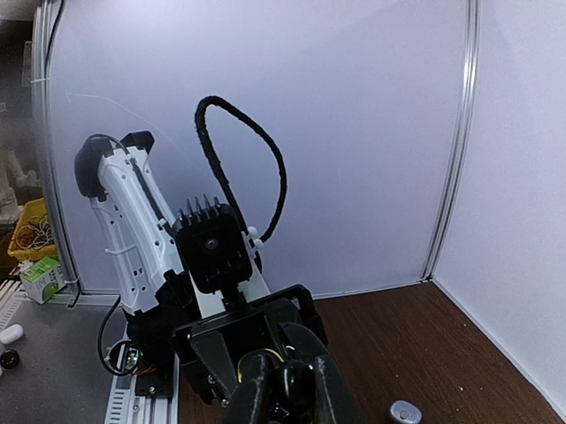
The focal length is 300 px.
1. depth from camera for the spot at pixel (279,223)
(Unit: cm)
It's roughly 69.5 centimeters from the lens.
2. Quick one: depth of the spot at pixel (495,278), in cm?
Depth: 61.0 centimeters.
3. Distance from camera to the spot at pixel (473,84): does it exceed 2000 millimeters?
No
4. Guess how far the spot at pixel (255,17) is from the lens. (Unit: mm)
Maybe 512 millimeters.
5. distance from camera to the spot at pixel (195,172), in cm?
About 60.4 centimeters.
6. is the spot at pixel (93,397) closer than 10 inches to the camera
No
